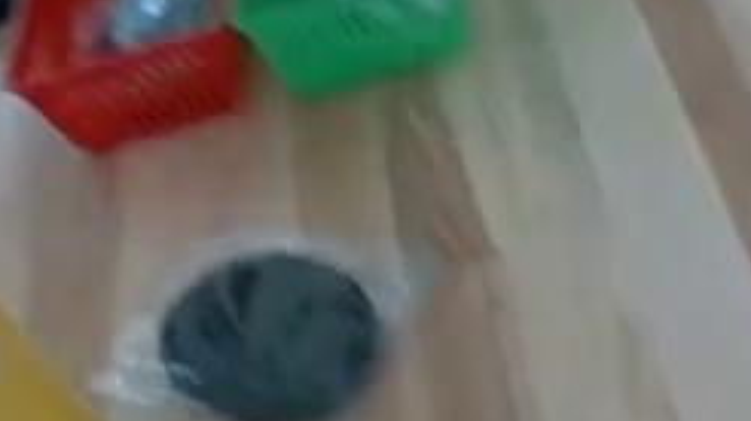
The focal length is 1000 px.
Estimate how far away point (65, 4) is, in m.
0.552
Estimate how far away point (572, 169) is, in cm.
42.4
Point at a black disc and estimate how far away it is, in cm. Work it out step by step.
Pixel: (273, 334)
Edge pixels: (163, 340), (380, 340)
Apparent span = 380 - 163 = 217 px
True span ≈ 9.2 cm
Distance = focal length × true span / apparent span = 1000 × 9.2 / 217 = 42.4 cm
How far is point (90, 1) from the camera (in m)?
0.566
